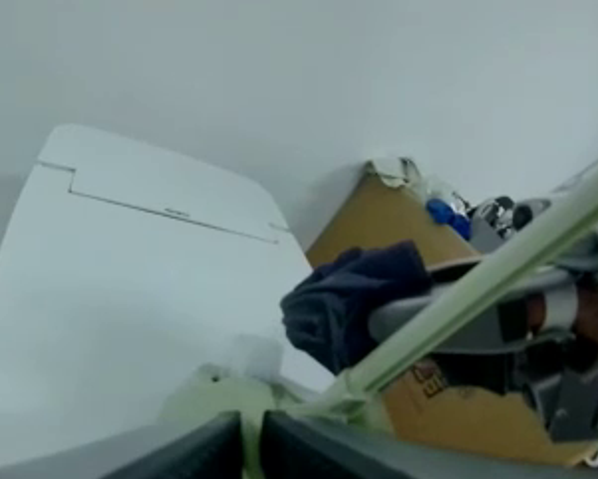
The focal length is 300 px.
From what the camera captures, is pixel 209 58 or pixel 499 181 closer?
pixel 209 58

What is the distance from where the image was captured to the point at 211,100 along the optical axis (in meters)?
0.555

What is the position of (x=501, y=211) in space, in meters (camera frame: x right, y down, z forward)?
(0.496, -0.073, 0.689)

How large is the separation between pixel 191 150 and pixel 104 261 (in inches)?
16.35

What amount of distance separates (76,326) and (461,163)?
3.712 feet

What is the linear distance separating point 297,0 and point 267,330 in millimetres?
584

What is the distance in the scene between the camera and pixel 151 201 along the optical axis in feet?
1.170

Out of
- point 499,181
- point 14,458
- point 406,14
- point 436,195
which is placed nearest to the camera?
point 14,458

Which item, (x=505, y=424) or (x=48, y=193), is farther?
(x=505, y=424)

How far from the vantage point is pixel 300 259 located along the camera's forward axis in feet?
1.561

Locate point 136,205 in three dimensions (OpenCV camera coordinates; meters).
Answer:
(-0.197, -0.045, 0.332)

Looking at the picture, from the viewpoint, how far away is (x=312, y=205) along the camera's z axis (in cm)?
84.6

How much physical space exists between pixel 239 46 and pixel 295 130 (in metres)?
0.222

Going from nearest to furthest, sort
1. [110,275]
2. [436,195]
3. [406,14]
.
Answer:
[110,275] < [406,14] < [436,195]

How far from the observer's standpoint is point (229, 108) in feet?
1.908

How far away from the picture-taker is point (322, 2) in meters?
0.518

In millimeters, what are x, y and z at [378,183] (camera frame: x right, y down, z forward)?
(213, -149, 808)

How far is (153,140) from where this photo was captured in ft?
1.805

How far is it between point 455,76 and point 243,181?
66.1cm

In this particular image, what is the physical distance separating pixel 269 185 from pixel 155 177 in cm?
36.9

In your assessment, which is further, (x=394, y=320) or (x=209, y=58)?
(x=209, y=58)

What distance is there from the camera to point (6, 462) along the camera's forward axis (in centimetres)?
9.4

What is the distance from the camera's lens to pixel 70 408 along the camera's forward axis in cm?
14.3
